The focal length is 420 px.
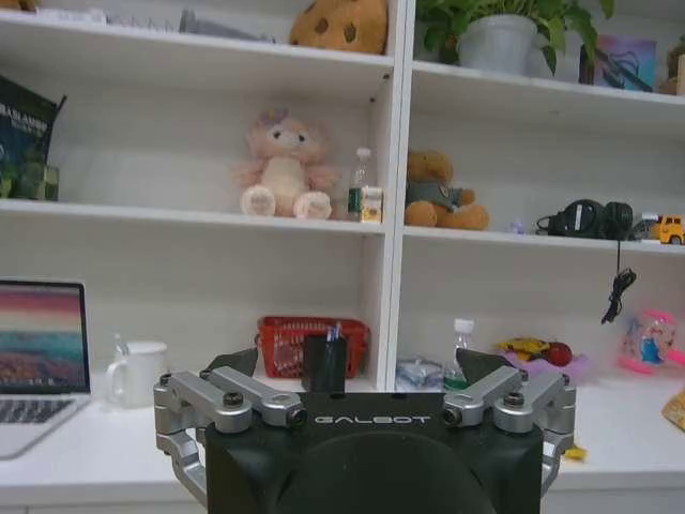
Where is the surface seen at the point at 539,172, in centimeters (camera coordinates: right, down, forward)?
(56.7, -24.4, 117.3)

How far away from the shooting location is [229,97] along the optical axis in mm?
1047

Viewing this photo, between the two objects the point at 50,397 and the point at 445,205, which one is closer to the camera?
the point at 50,397

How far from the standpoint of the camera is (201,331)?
1.048m

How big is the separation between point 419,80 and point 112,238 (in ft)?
2.645

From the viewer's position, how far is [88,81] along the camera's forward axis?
1.000 metres

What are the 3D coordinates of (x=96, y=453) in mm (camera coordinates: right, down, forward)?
(-315, 253, 544)

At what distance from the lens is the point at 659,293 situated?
1227 millimetres

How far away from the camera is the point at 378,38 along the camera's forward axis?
923mm

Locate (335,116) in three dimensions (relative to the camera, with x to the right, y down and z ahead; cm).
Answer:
(-0.6, -37.2, 108.5)

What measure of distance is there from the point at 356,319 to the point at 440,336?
0.237 meters

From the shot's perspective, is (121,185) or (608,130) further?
(608,130)

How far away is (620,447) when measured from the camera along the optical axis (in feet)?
2.144

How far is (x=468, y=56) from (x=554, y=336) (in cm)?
78.9

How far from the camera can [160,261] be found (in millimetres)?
1032

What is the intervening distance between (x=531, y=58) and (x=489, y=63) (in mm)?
264

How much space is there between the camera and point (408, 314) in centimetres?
112.4

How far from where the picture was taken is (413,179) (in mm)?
1039

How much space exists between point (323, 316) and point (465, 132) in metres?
0.625

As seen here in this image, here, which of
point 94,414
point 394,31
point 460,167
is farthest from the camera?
point 460,167

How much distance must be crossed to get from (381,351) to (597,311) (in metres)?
0.738

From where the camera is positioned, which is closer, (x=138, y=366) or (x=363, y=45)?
(x=138, y=366)

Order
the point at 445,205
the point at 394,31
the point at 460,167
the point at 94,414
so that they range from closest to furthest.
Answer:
the point at 94,414, the point at 394,31, the point at 445,205, the point at 460,167
